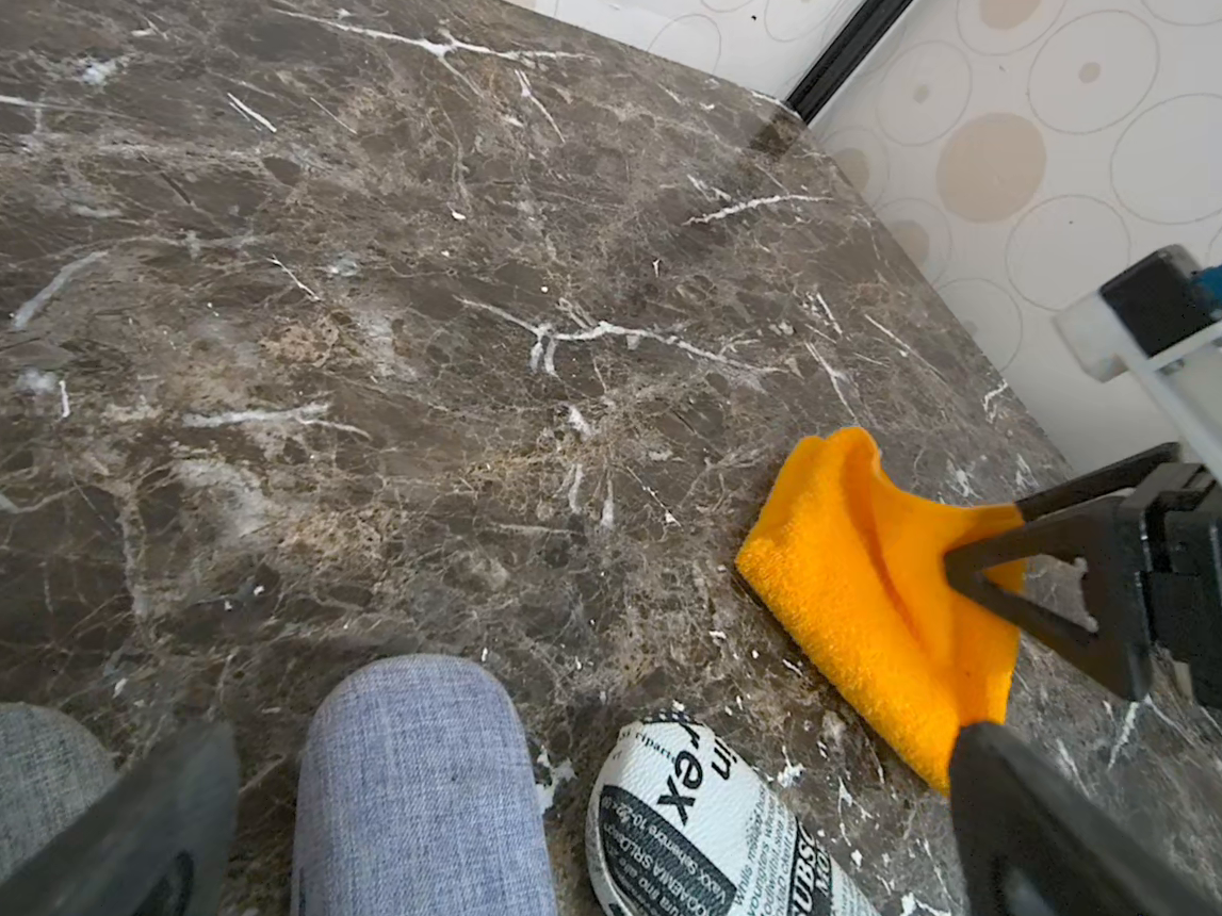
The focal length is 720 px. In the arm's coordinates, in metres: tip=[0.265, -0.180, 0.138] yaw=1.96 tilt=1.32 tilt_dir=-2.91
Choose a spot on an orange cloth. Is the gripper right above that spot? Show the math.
Orange cloth: at (840, 560)
Where the gripper would land: (359, 907)
Error right in the image ~ 0.192 m
Error up in the image ~ 0.139 m
Image right, in the arm's axes = (cos(yaw), sin(yaw)) = (cos(1.96), sin(1.96)) = (-0.379, 0.925)
Image up, in the arm's axes = (-sin(yaw), cos(yaw)) = (-0.925, -0.379)
Move = error right * image right + error up * image up = 0.192 * (-0.379, 0.925) + 0.139 * (-0.925, -0.379) = (-0.201, 0.125) m
Target = tip + move = (0.265, -0.180) + (-0.201, 0.125) = (0.064, -0.055) m
Length of the move = sqrt((-0.201)**2 + 0.125**2) = 0.237 m
Lined up (within 0.02 m)? 0.237 >= 0.02, so no
